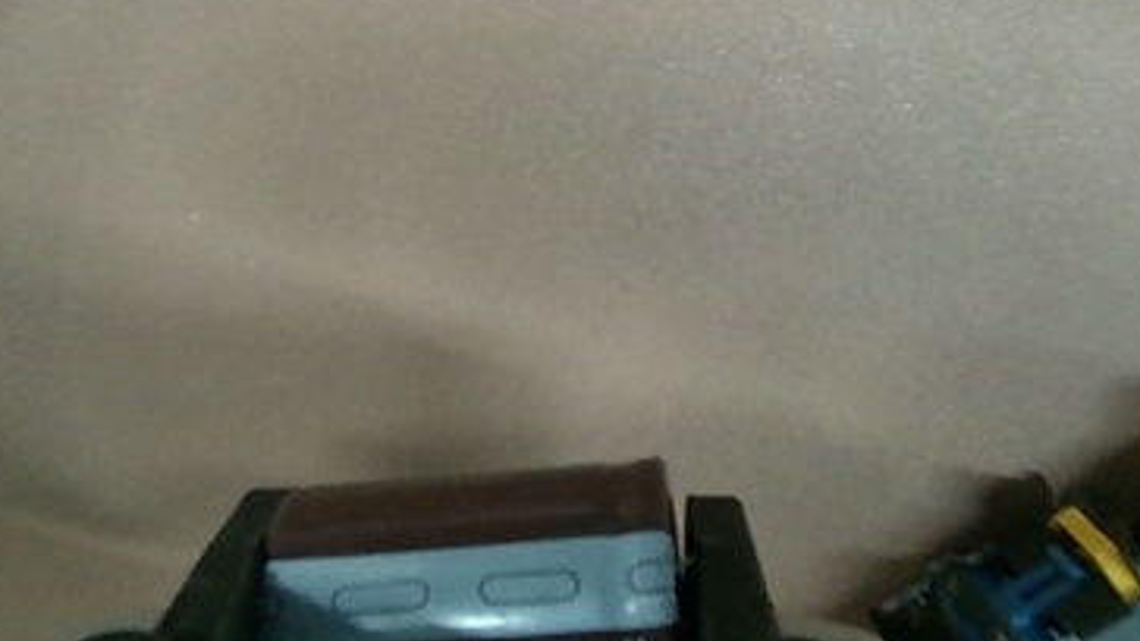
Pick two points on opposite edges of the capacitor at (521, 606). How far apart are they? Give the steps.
Physical size ~ 4.6 cm
Edge pixels: (263, 626), (676, 594)
Apparent size = sqrt((676 - 263)**2 + (626 - 594)**2) = 414 px
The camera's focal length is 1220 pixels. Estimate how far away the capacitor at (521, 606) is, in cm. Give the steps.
Depth = focal length * physical size / apparent size = 1220 * 4.6 / 414 = 13.6 cm
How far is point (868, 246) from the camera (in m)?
0.192
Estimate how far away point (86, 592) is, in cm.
17.9
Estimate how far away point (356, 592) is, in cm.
13.6
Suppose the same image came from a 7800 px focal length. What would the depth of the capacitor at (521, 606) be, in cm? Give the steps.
Depth = focal length * physical size / apparent size = 7800 * 4.6 / 414 = 86.7 cm
